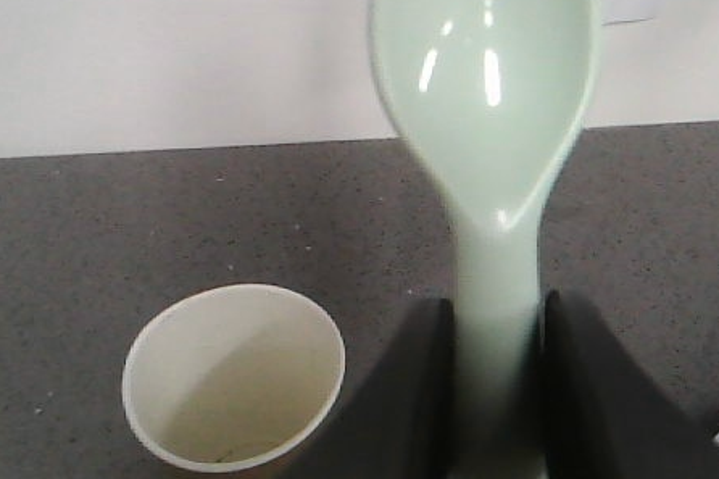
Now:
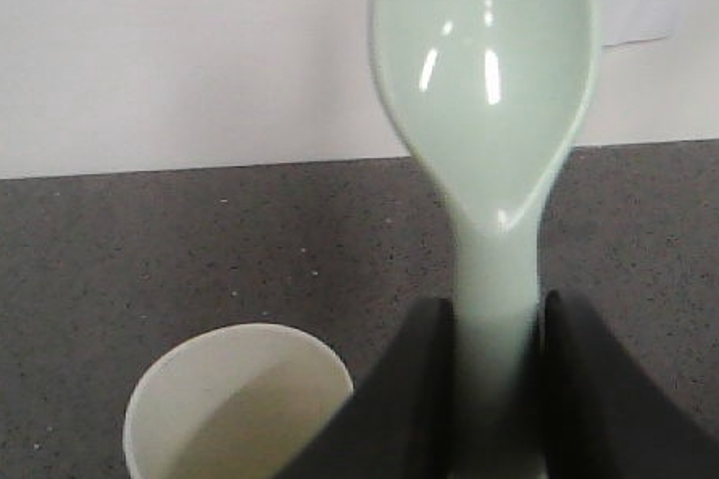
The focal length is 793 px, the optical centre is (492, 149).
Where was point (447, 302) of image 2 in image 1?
on the gripper
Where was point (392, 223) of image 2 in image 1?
[384, 201]
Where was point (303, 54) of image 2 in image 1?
[297, 35]
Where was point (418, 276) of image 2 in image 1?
[409, 251]
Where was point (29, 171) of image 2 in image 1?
[29, 150]
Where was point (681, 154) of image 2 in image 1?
[667, 136]
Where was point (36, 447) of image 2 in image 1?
[37, 411]
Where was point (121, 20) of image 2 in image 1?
[119, 0]
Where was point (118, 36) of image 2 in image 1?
[116, 16]
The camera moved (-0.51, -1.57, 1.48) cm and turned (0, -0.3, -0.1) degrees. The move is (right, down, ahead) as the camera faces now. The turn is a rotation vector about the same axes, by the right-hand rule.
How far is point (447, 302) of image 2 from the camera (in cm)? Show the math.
In image 1: it moves with the camera, so can't triangulate
Depth ≈ 11.3 cm
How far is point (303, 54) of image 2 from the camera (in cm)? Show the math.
In image 1: (297, 35)
Lens distortion: small
With the camera's turn undone = (297, 35) rotated by (0, 0.3, 0.1) degrees = (302, 35)
Parallax in y = 35 - 54 = -19 px
Pixels from centre = 35 - 149 = -114 px
Depth = (focal length · move down - pixels from centre · move ahead) / parallax = (793 · (-1.57) - (-114) · 1.48) / (-19) = (-1245.01 - (-168.72)) / (-19) = -1076.29 / (-19) = 56.6 cm
